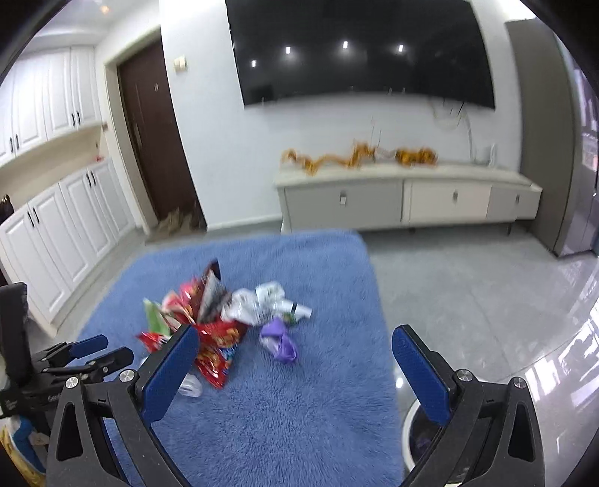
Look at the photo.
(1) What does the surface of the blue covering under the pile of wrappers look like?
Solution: It looks soft and fuzzy, with a short pile like a plush rug or towel.
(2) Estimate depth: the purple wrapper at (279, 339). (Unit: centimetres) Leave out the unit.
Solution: 24.6
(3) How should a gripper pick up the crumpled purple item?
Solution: Close the fingers gently around its bunched-up part and lift it straight up, since it looks light and flimsy.
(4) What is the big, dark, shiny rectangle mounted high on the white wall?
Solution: A television
